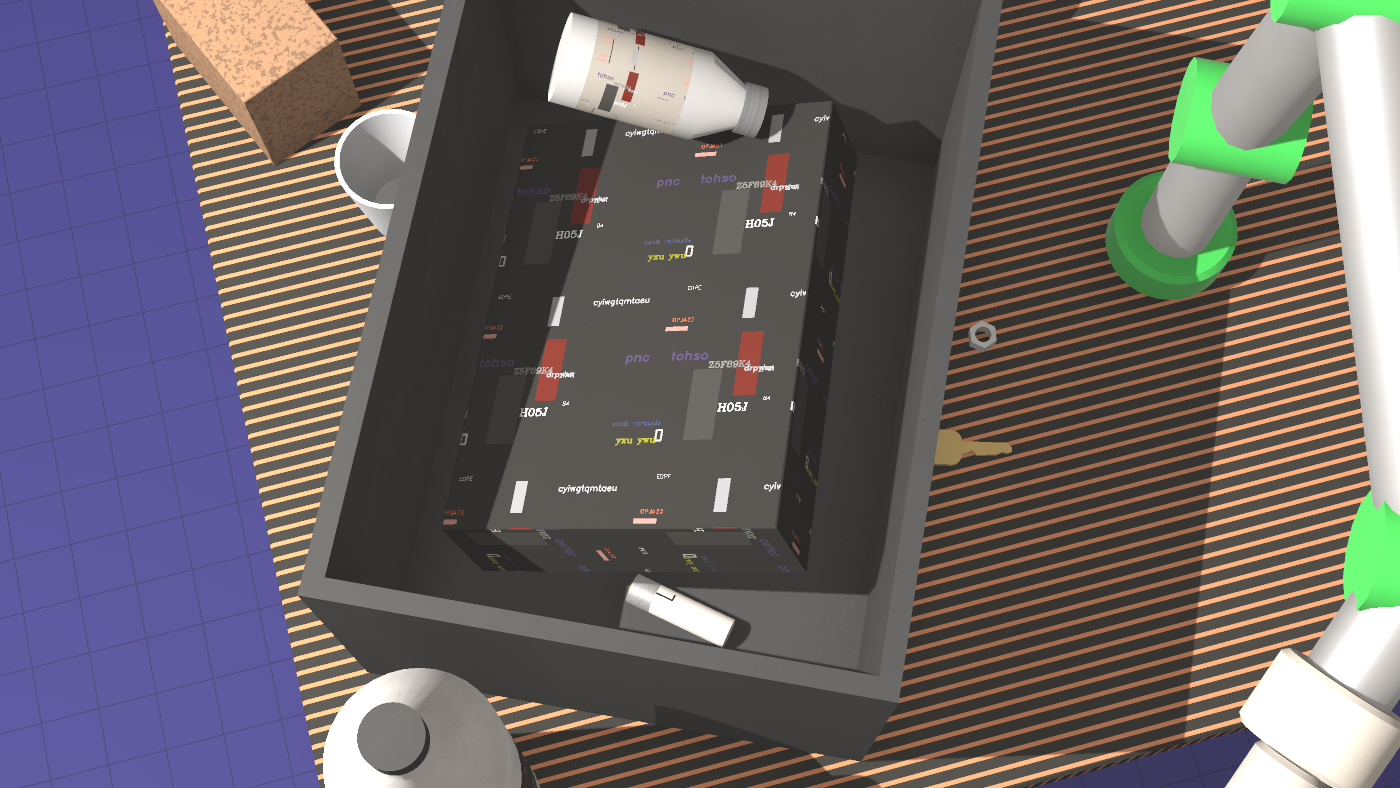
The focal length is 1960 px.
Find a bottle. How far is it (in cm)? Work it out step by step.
Position in the image: (651, 82)
Edges: (556, 55), (764, 113)
Apparent size = sqrt((764 - 556)**2 + (113 - 55)**2) = 216 px
Real size ~ 12.5 cm
Depth = focal length * real size / apparent size = 1960 * 12.5 / 216 = 113.4 cm
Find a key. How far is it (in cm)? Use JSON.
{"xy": [958, 448], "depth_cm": 121.6}
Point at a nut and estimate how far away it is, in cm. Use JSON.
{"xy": [985, 329], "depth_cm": 123.9}
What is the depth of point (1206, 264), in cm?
122.1
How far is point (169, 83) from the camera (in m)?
2.23
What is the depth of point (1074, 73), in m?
1.30
